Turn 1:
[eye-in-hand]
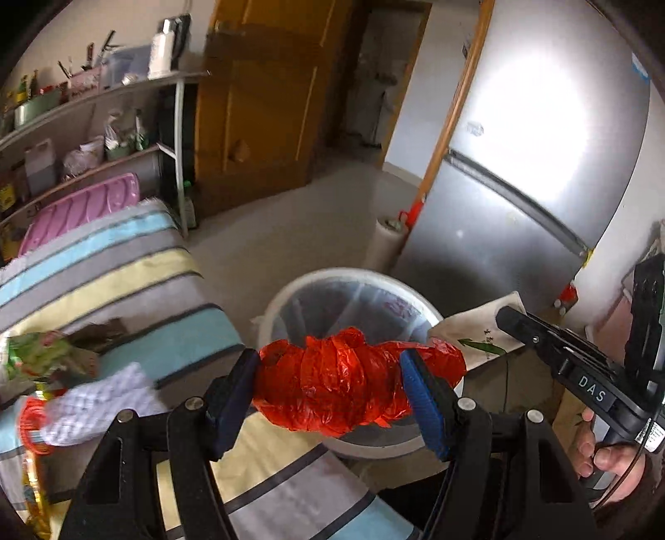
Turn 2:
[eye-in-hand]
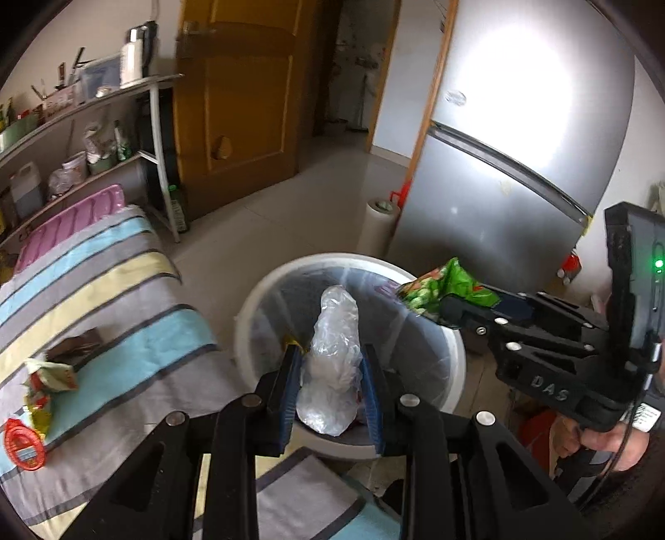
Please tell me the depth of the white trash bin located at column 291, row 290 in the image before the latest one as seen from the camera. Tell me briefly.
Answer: 11.9 in.
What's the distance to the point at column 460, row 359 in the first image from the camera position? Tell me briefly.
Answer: I'd say 4.9 in.
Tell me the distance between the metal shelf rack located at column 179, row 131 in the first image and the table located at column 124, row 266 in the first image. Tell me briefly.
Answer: About 30.9 in apart.
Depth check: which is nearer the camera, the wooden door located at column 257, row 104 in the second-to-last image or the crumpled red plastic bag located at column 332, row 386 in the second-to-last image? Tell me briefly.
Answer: Should be the crumpled red plastic bag.
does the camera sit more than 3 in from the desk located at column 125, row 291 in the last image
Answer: Yes
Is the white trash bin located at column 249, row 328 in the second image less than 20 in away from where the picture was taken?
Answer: Yes
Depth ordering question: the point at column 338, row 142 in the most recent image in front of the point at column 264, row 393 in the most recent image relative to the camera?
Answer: No
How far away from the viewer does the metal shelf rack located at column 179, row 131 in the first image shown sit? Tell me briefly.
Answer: Approximately 27.3 in.
